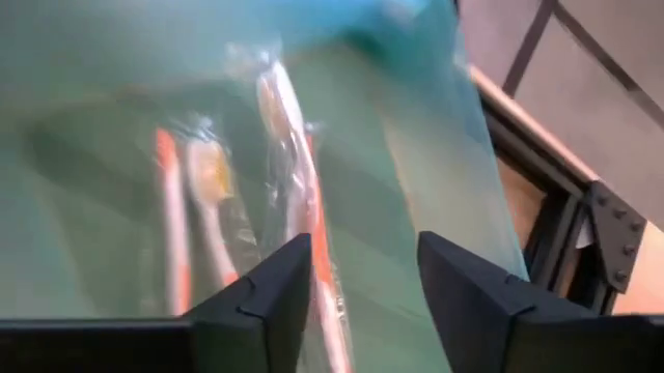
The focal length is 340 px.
Roughly how far is the spot at pixel column 416, row 144 from the spot at pixel column 370, row 240 in the actual scene?
Approximately 0.062 m.
Where along the depth axis is the spot at pixel column 370, row 240, counting from the camera?
Approximately 0.193 m.
Of the spot at pixel column 171, row 18 and the spot at pixel column 520, row 53, which one is farther from the camera?
The spot at pixel column 520, row 53.
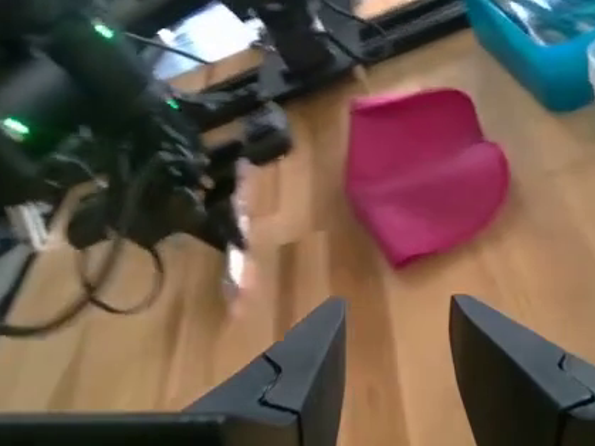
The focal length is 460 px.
Roughly how far is the spot at pixel column 430, row 64 from the spot at pixel column 351, row 111 in the actual scene?
Approximately 0.127 m.
Where along the depth axis is the spot at pixel column 313, row 100, counting from the camera?
Approximately 0.521 m.
Of the spot at pixel column 168, row 22 and the spot at pixel column 321, row 115, which one is farther from the camera?
The spot at pixel column 168, row 22.
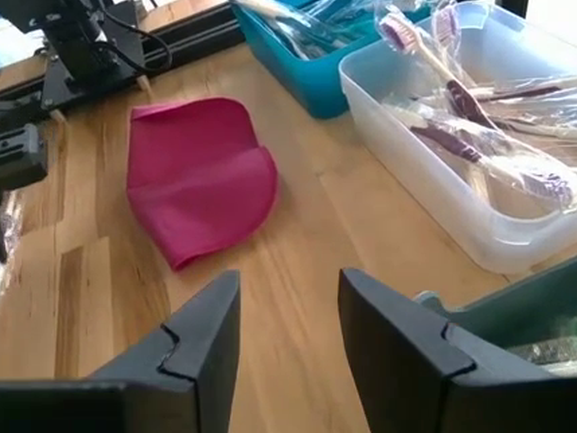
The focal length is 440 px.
Roughly how far is the spot at pixel column 499, row 257 from the spot at pixel column 343, row 402 in the actual scene?
Approximately 0.118 m.
Where along the depth axis is the spot at pixel column 393, row 12, counting from the camera?
Approximately 0.303 m.
Of the spot at pixel column 343, row 402 and the spot at pixel column 295, row 75, which one is farther from the camera?
The spot at pixel column 295, row 75.
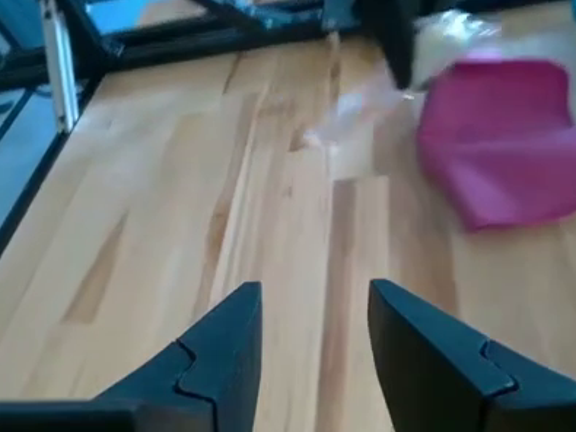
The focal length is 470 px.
Roughly how far is the spot at pixel column 518, row 261 from the spot at pixel column 336, row 272 in the actual scene?
Approximately 0.121 m.
Where along the depth axis is the spot at pixel column 96, row 278, counting from the camera?
Approximately 0.392 m.
Of the spot at pixel column 350, row 102 and the spot at pixel column 518, row 261, which one is farther from the camera?
The spot at pixel column 350, row 102.
